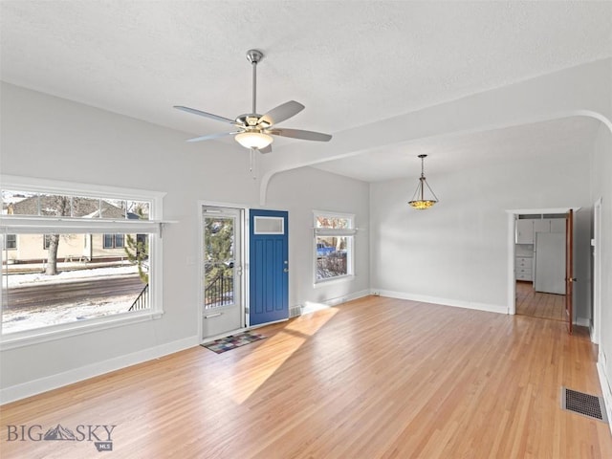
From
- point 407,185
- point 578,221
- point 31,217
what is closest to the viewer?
point 31,217

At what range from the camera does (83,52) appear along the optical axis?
2.42 metres

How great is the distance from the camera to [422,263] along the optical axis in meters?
7.22

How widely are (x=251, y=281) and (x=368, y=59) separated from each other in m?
3.71

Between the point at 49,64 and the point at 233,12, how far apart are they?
179 cm

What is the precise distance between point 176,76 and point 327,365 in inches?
136

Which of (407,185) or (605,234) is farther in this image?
(407,185)

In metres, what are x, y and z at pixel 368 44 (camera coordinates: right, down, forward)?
(0.46, -1.37, 2.32)

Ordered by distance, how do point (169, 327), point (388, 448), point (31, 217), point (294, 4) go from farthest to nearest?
point (169, 327)
point (31, 217)
point (388, 448)
point (294, 4)

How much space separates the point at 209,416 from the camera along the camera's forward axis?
8.89 feet

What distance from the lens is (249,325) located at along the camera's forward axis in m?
5.14

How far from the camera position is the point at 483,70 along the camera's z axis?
2670 mm

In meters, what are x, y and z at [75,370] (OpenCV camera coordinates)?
(-2.45, 1.49, 3.31)

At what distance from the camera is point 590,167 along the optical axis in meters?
5.30

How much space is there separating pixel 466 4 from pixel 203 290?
4.25 metres

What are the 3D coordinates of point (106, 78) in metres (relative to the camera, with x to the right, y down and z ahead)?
(-1.81, -1.37, 2.84)

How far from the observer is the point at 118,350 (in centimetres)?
364

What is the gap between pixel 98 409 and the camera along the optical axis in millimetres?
2818

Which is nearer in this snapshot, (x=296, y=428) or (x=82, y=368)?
(x=296, y=428)

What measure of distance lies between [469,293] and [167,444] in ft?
20.1

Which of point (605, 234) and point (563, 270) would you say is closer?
point (605, 234)

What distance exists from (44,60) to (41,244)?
1762mm

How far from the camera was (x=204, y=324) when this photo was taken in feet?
15.0
